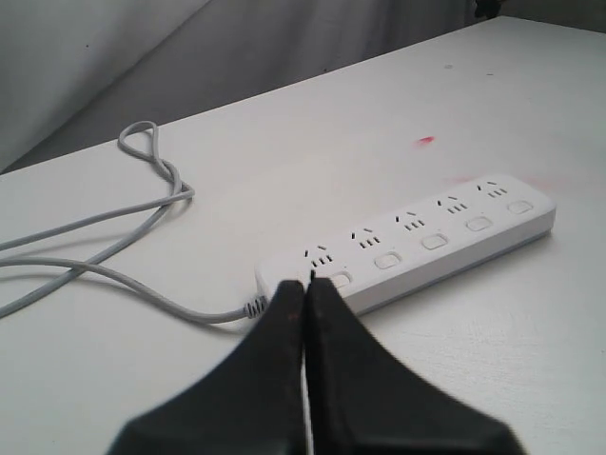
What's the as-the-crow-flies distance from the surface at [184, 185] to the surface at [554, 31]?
Looks like 63.6 cm.
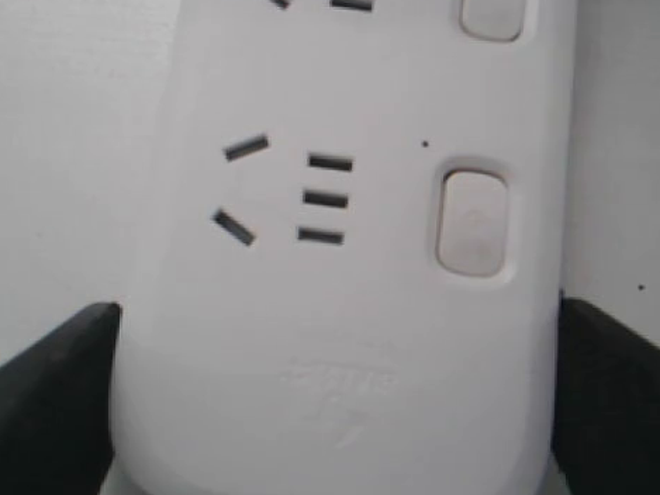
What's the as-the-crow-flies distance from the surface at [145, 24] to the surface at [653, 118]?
Looks like 11.0 cm.
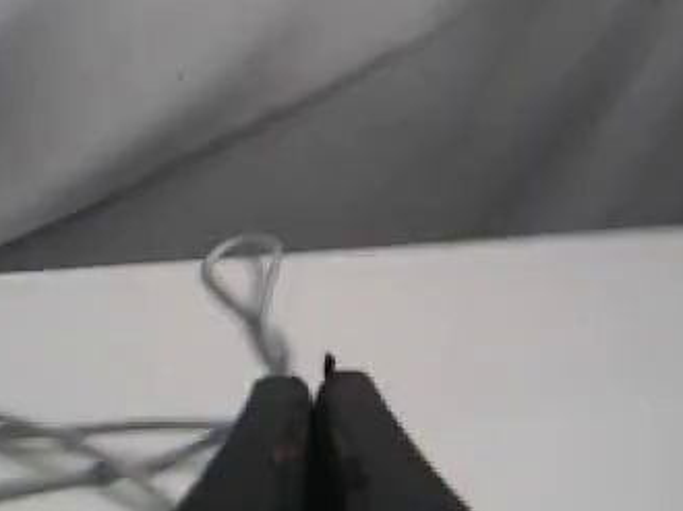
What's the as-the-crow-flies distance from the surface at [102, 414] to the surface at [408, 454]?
Looks like 45.3 cm.
